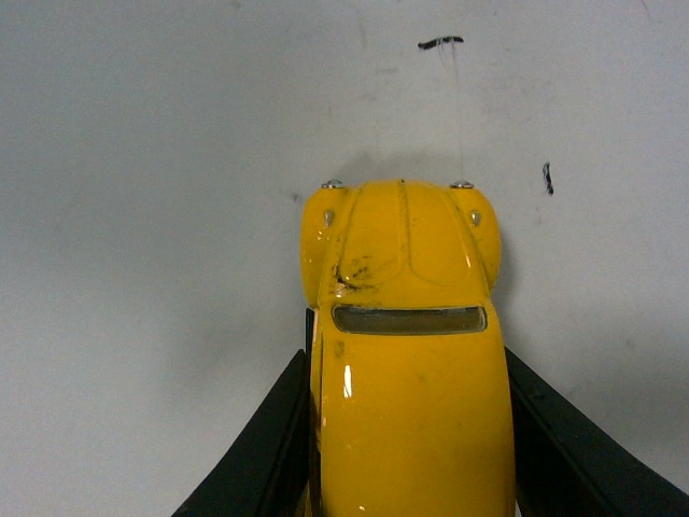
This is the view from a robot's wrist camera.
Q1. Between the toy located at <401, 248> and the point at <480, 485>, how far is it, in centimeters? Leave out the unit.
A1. 4.6

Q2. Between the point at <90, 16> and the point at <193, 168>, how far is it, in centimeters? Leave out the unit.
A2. 6.5

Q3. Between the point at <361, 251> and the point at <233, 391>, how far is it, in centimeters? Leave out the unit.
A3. 5.3

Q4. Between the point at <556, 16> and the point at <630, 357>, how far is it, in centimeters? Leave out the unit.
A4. 11.0

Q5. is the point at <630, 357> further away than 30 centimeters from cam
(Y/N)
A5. N

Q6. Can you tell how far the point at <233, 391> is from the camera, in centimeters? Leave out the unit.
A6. 11.2

